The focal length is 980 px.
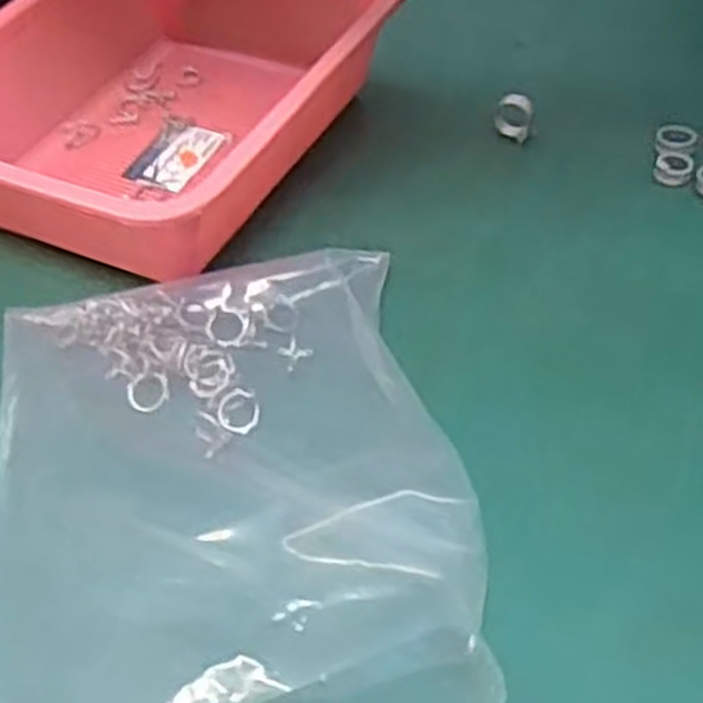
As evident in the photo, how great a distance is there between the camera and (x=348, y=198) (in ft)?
2.06

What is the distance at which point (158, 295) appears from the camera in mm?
544

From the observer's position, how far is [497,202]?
0.63 metres

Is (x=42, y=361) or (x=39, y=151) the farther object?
(x=39, y=151)

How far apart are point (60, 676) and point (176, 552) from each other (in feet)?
0.26

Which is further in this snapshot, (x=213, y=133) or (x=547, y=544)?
(x=213, y=133)

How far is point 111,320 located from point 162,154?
168 mm

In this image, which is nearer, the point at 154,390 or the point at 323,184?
the point at 154,390

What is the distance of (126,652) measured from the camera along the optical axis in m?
0.38

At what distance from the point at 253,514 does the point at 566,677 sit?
15.5 centimetres

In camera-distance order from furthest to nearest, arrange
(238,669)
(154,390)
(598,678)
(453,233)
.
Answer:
1. (453,233)
2. (154,390)
3. (598,678)
4. (238,669)

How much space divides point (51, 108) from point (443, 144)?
10.79 inches

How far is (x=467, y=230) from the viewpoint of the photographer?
2.001 ft

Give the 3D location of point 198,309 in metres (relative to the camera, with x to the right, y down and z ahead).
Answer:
(-0.085, -0.023, 0.546)

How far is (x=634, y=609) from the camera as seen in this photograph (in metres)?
0.43

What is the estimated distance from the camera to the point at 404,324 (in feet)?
1.79

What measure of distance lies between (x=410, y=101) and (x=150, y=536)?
0.39 m

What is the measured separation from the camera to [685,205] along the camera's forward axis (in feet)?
2.03

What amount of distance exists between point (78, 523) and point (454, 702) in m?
0.18

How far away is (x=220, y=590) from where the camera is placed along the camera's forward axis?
0.41 m

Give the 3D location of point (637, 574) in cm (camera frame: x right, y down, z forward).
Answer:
(12.7, 10.0, 43.8)

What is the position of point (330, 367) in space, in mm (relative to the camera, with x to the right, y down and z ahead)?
(-11, 9, 515)

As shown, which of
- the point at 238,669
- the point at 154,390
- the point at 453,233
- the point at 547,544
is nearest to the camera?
the point at 238,669
